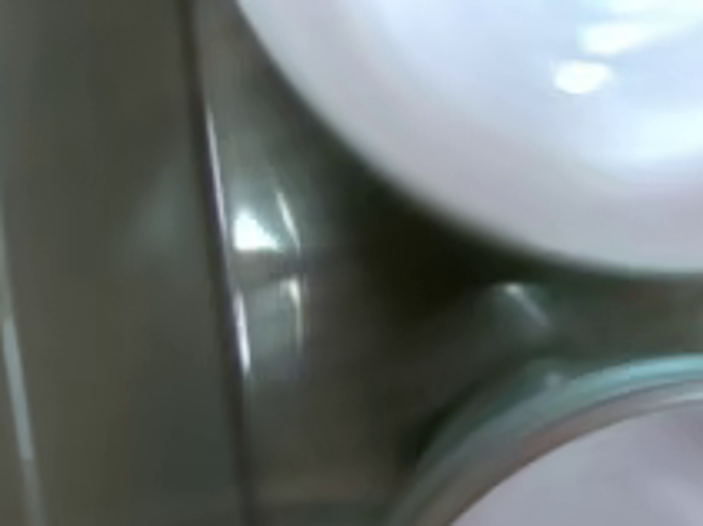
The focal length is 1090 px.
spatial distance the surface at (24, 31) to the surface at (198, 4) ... 32 mm
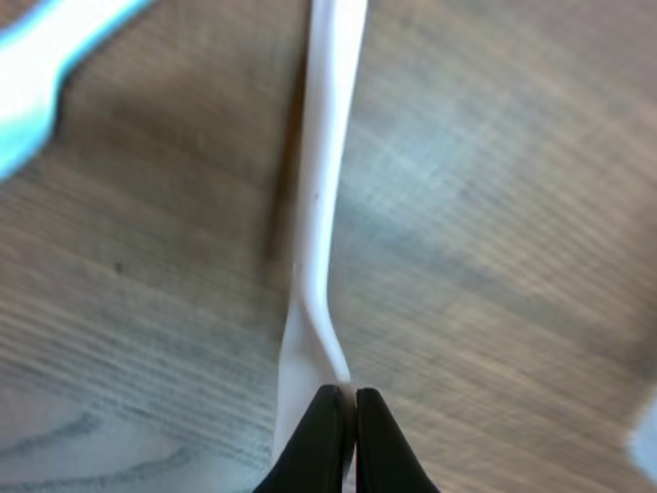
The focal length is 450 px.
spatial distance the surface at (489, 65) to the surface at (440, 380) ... 102 mm
